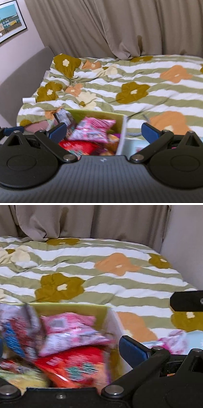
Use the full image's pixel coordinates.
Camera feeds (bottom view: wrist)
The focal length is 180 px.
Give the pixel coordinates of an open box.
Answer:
(72, 308)

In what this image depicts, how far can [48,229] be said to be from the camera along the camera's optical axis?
1.18 m

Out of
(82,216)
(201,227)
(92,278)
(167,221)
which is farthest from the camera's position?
(167,221)

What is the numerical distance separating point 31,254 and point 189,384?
1.06 meters

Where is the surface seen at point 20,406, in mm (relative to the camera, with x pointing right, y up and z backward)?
(-25, -34, -50)

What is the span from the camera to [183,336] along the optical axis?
1.499ft

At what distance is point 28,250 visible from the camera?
0.98 m

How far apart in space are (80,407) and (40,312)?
12.32 inches

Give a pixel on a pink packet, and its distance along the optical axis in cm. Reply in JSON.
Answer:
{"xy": [69, 332], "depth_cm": 28.2}

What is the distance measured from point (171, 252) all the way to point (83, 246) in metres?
0.78

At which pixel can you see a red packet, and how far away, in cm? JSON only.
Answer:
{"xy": [77, 369], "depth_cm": 23.7}

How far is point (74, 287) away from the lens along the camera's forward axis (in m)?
0.86

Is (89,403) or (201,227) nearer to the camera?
(89,403)

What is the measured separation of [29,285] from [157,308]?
0.65 meters

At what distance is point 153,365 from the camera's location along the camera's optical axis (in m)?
0.09

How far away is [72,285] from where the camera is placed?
868 millimetres

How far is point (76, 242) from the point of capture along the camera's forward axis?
1.18m

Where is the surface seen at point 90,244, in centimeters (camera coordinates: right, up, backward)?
(-6.6, 42.1, -117.5)

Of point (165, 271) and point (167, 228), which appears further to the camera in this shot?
point (167, 228)

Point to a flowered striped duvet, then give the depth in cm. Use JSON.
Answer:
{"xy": [89, 279], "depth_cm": 90.7}

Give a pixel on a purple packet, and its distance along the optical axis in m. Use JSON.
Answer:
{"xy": [16, 327], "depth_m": 0.234}

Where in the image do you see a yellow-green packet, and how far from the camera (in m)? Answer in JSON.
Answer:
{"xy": [21, 376], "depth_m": 0.232}

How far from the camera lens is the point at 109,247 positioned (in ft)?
3.80
